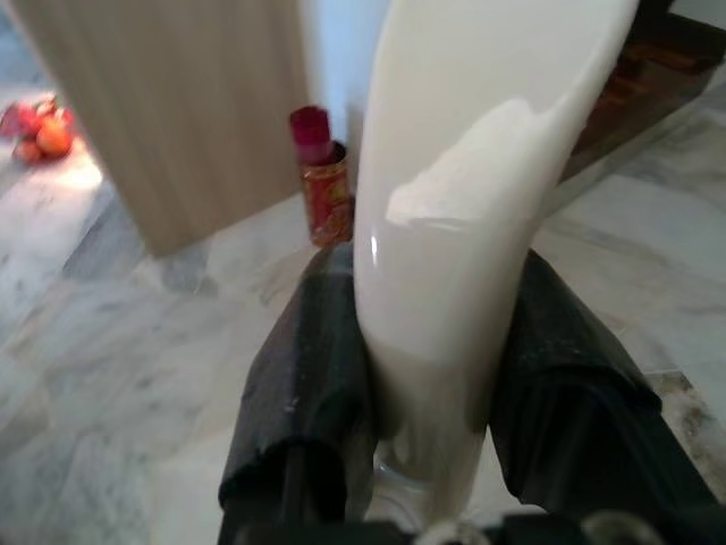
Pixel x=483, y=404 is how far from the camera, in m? 0.067 meters
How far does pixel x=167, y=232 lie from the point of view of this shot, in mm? 1015 millimeters
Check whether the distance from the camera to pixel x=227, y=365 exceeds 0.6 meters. yes
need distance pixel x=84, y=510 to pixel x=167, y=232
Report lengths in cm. 54.8 centimeters
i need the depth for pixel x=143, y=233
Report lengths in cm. 98.1 centimeters
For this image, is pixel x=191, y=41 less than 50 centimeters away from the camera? no
